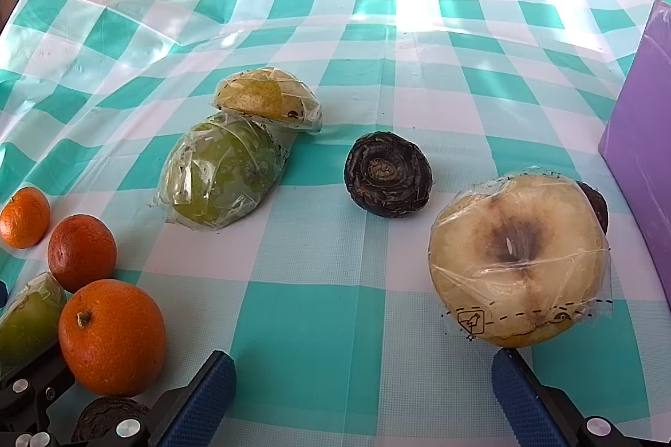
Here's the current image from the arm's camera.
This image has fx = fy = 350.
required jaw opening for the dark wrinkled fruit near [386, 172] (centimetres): 3.8
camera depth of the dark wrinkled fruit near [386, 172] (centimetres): 14.7
